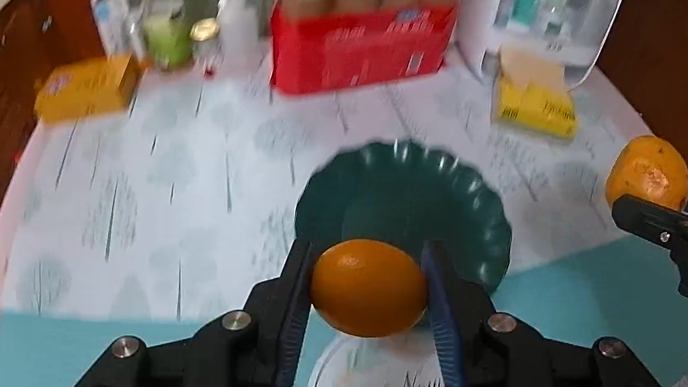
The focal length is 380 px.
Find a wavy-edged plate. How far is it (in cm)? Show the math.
Location: (403, 193)
Opposite edges: (308, 181), (511, 231)
Apparent size = sqrt((511 - 308)**2 + (231 - 181)**2) = 209 px
Actual size ~ 23.8 cm
Distance = focal length * actual size / apparent size = 380 * 23.8 / 209 = 43.3 cm
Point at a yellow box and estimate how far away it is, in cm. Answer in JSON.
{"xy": [101, 85], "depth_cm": 47.7}
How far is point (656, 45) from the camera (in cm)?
150.6
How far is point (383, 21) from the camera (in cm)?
48.1
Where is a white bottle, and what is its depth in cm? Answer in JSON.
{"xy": [237, 19], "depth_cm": 51.8}
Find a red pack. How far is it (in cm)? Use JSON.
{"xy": [329, 52], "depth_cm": 49.4}
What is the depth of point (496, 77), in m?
0.591
